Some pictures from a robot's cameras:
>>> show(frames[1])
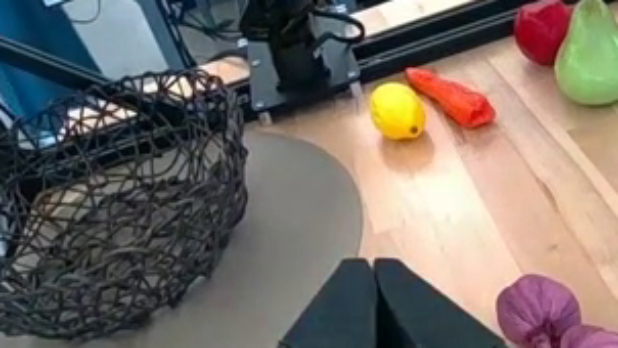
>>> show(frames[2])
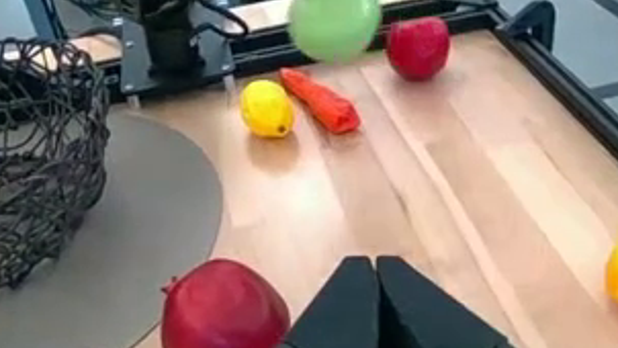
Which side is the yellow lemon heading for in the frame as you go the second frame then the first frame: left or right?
right

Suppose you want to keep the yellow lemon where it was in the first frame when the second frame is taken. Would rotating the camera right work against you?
yes

